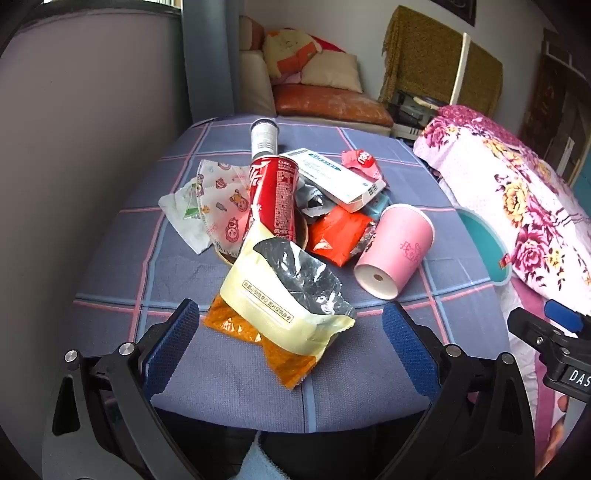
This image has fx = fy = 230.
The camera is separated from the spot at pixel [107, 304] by 19 centimeters.
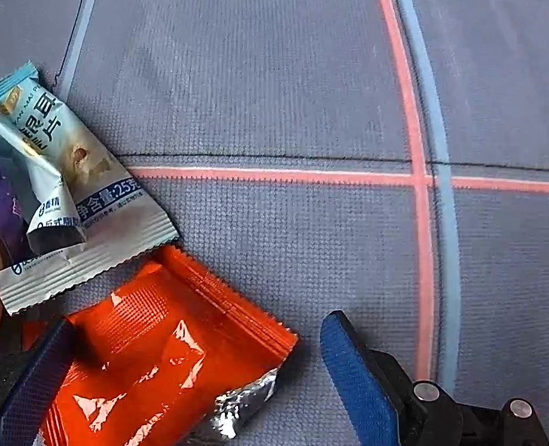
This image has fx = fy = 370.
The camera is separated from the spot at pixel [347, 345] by 10 centimeters.
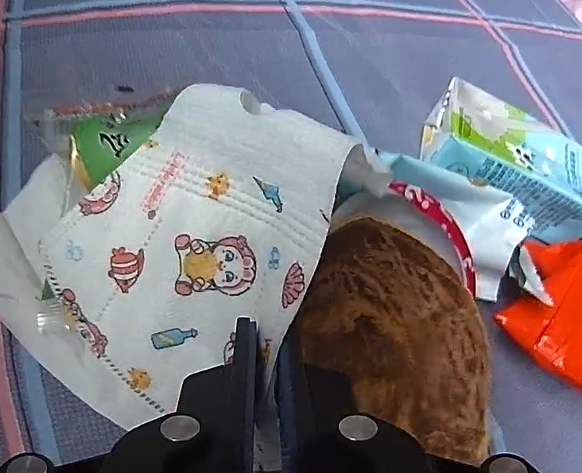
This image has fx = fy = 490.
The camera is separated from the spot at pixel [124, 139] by 16 centimeters.
